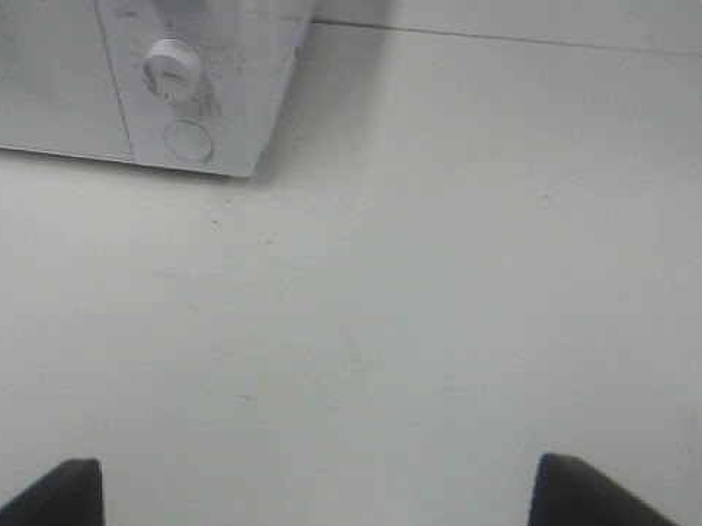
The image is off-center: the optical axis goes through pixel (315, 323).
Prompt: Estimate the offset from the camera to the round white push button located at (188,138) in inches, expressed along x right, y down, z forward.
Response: (-3.6, -5.2, 20.8)

